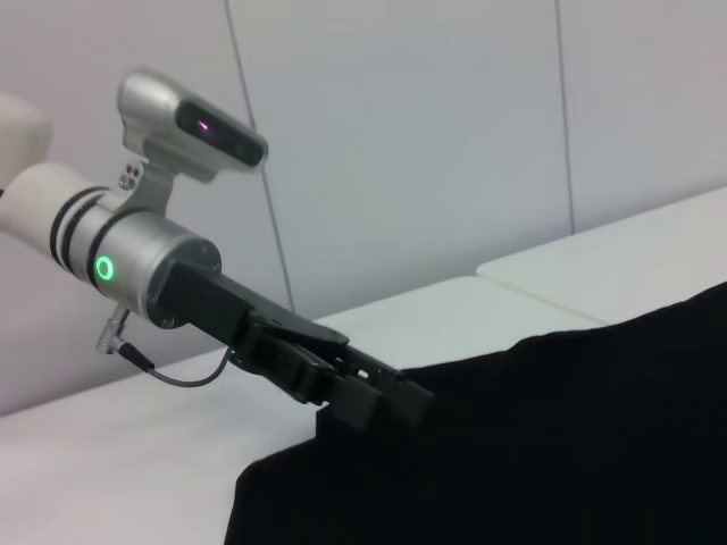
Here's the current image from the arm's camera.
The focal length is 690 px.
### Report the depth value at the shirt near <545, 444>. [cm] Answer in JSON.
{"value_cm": 45.2}

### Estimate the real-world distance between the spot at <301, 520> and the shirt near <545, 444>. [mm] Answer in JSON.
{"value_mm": 164}

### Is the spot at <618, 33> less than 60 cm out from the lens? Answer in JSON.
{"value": false}

